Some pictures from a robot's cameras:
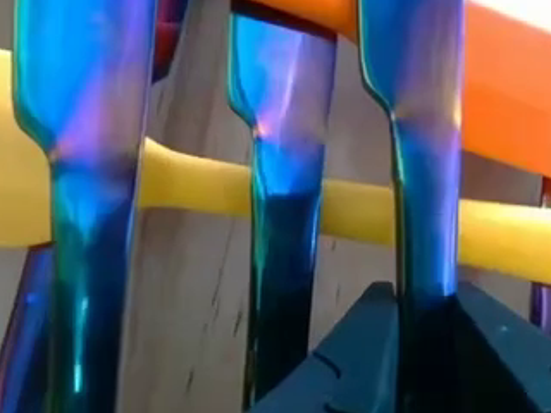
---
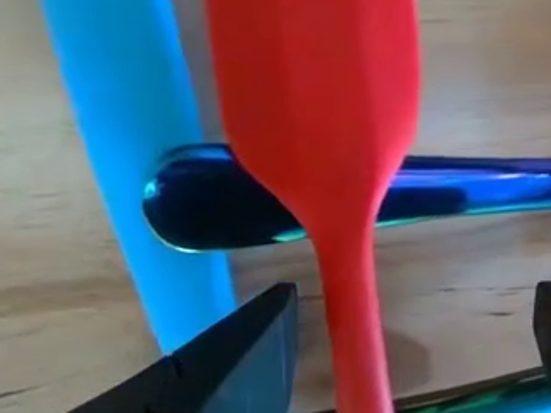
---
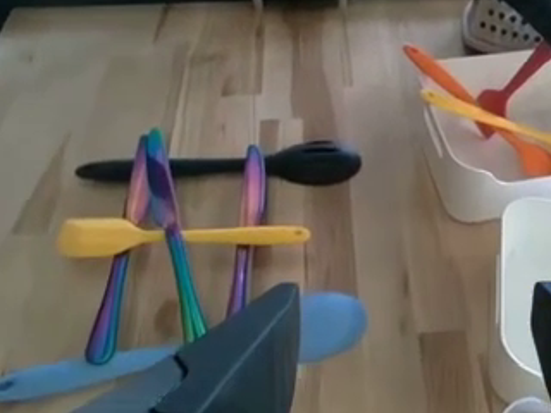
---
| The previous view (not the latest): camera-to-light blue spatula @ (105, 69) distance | 0.11m |
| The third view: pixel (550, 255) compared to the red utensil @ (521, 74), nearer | pixel (550, 255) |
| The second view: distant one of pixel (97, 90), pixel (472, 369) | pixel (472, 369) |
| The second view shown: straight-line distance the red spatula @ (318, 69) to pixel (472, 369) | 0.09m |
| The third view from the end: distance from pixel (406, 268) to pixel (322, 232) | 0.02m |
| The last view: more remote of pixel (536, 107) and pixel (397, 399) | pixel (536, 107) |
